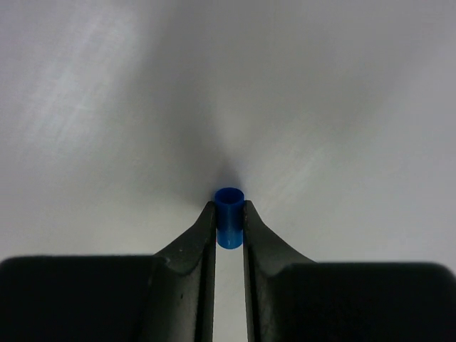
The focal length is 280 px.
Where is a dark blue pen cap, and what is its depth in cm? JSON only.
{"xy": [229, 199], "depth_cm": 14.2}
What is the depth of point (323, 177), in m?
0.160
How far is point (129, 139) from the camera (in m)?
0.122
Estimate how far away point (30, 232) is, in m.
0.134
